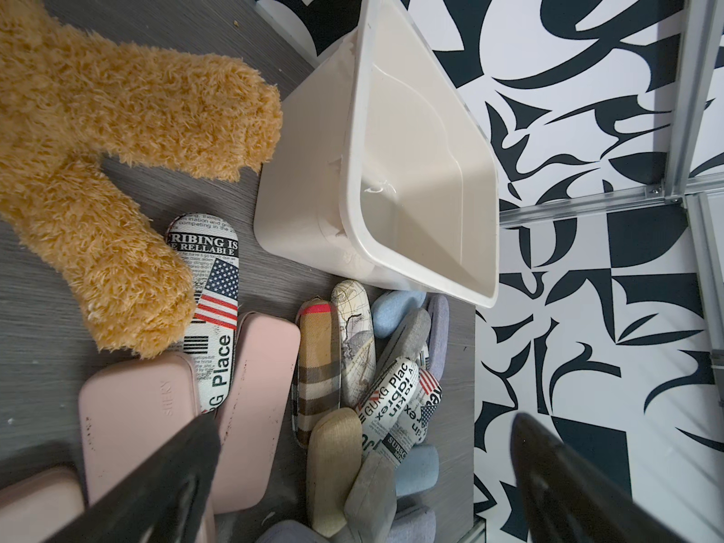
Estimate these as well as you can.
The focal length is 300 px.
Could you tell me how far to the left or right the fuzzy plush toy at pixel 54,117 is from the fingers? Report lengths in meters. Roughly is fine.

Left 0.17 meters.

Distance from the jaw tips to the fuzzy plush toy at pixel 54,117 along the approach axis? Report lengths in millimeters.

120 millimeters.

